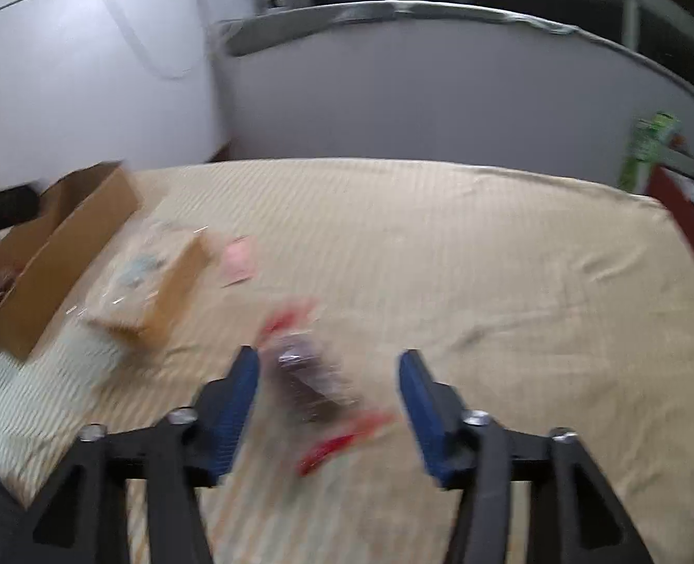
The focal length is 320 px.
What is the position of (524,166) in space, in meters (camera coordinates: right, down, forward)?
(0.455, -0.286, 0.687)

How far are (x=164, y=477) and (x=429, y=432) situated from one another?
0.06 meters

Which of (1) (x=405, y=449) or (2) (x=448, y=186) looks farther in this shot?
(2) (x=448, y=186)

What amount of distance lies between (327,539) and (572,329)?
0.19m

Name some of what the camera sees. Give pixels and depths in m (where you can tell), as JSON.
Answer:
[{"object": "pack", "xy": [152, 282], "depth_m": 0.193}, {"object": "red-edged clear snack bag", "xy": [318, 391]}, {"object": "striped cloth", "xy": [480, 267], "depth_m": 0.219}]

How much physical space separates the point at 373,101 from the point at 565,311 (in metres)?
0.64

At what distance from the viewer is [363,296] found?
0.692ft

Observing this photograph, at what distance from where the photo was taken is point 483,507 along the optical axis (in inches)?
1.80

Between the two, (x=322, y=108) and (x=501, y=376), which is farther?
(x=322, y=108)

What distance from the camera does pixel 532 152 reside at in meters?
0.65

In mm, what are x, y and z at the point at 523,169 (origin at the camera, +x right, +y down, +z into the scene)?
(455, -281, 692)

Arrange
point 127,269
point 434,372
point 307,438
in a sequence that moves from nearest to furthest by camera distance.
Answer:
point 307,438
point 434,372
point 127,269

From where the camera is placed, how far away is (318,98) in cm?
66.3

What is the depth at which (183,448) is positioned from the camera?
0.199 feet

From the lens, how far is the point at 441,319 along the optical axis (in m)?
0.19

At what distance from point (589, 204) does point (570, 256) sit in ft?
0.32

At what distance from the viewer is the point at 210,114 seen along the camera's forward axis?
0.66 meters

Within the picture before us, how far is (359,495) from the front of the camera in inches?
5.03
